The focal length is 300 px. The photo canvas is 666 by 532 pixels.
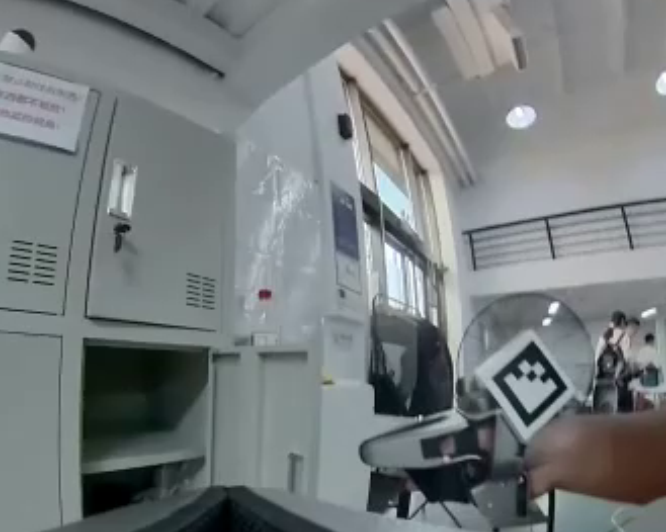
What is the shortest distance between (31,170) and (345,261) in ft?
5.663

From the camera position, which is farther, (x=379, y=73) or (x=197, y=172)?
(x=379, y=73)

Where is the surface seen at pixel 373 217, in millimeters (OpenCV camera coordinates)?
(413, -492, 3311)

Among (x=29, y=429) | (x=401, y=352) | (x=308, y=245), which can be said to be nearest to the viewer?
(x=29, y=429)

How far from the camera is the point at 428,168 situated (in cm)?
599.8

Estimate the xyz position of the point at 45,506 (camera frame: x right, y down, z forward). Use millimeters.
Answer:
(-365, 317, 201)

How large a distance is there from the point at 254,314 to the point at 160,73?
116.3 cm

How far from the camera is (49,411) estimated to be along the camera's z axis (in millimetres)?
255

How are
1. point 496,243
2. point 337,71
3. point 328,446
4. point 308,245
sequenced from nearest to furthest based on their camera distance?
point 328,446 → point 308,245 → point 337,71 → point 496,243

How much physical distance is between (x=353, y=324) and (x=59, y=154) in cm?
176.9

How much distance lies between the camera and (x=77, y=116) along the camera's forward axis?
393mm

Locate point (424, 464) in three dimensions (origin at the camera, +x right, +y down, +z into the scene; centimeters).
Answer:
(9.1, 16.6, 24.3)

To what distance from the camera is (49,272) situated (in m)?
0.309

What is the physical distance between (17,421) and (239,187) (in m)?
0.728

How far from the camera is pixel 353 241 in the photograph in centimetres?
210.6

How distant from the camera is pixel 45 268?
30.5 centimetres

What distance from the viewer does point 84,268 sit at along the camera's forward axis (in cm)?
35.3

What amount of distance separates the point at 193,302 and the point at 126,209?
202 millimetres

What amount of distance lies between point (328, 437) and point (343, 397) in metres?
0.116

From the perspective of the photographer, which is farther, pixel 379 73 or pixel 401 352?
pixel 379 73

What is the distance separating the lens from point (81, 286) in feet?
1.129

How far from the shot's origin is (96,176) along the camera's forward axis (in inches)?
15.83

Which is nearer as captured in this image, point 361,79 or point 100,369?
point 100,369
